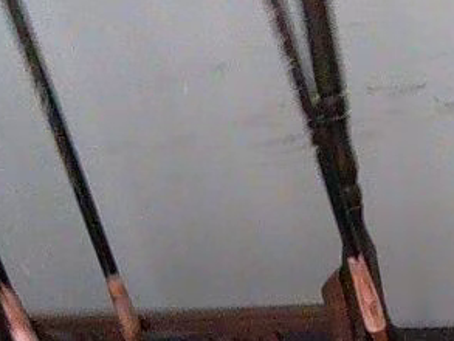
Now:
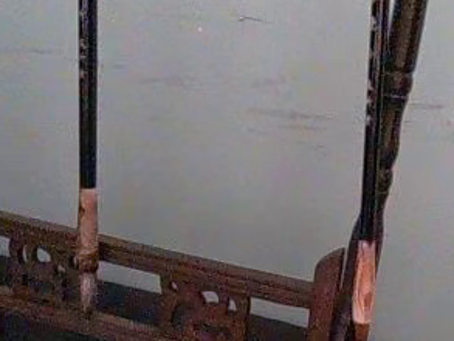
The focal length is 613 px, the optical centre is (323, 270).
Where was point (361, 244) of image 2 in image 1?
[349, 260]
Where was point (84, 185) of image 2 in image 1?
[108, 275]
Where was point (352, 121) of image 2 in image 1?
hidden
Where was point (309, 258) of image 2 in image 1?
hidden
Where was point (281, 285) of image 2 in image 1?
[297, 315]
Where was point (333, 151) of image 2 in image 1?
hidden
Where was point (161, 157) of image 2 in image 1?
[192, 212]
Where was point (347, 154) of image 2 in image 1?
hidden
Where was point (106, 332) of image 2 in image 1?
out of view
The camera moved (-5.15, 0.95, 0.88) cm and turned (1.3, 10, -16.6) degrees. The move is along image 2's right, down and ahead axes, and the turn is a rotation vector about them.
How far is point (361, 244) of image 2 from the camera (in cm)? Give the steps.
In image 1: (349, 260)
Lens distortion: small
Without the rotation = (349, 260) rotated by (-1.3, -10, 16.6) degrees = (243, 266)
Shift in x = 243 - 361 = -118 px
Pixels from centre = 243 - 323 = -80 px
Depth = (focal length * move right - pixels from centre * move ahead) / shift = (613 * (-5.15) - (-80) * 0.88) / (-118) = (-3156.95 - (-70.4)) / (-118) = -3086.55 / (-118) = 26.2 cm
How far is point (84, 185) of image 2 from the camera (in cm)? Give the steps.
In image 1: (108, 275)
Lens distortion: small
Without the rotation = (108, 275) rotated by (-1.3, -10, 16.6) degrees = (-13, 207)
Shift in x = -13 - 84 = -97 px
Pixels from centre = -13 - 323 = -336 px
Depth = (focal length * move right - pixels from centre * move ahead) / shift = (613 * (-5.15) - (-336) * 0.88) / (-97) = (-3156.95 - (-295.68)) / (-97) = -2861.27 / (-97) = 29.5 cm
